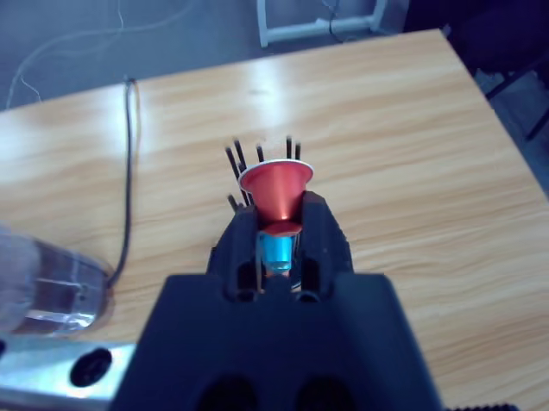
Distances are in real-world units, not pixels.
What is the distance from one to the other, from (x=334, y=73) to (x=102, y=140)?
40.7 centimetres

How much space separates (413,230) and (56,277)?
0.413 meters

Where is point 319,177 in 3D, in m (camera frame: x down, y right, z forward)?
(-0.041, 0.067, 0.381)

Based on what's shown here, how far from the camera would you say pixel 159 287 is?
330mm

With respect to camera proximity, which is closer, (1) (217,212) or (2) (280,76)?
(1) (217,212)

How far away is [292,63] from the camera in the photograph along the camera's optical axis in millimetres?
475

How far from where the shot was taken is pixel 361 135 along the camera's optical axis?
40.7cm

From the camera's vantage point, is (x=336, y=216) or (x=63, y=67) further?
(x=63, y=67)

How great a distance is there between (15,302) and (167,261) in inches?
6.19

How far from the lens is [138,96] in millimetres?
458

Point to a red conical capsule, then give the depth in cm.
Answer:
(275, 183), 11.8 cm

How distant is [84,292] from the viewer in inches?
10.99

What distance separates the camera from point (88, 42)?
67.12 inches

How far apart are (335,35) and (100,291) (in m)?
1.848

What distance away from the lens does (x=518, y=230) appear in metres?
0.337

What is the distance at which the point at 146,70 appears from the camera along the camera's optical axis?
158.6 cm

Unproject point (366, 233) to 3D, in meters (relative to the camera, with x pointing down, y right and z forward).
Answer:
(0.039, 0.125, 0.344)

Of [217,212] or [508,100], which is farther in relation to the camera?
[508,100]
